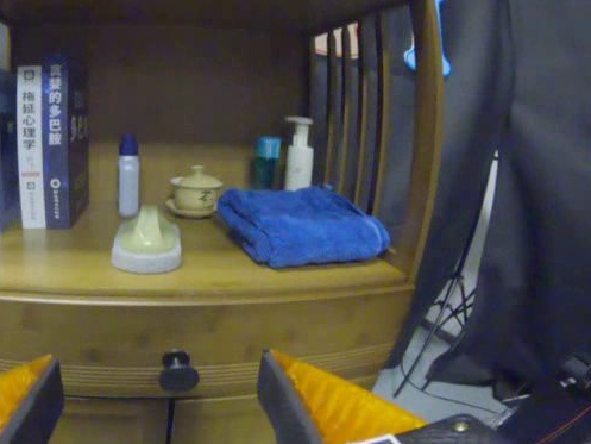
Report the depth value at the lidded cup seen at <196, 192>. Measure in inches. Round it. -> 22
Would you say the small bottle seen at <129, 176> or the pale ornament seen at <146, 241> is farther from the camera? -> small bottle
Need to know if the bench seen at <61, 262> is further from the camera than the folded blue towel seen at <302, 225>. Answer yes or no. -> No
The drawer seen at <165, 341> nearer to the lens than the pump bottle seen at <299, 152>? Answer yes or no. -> Yes
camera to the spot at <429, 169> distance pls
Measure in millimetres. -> 421
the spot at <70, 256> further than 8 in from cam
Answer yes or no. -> Yes
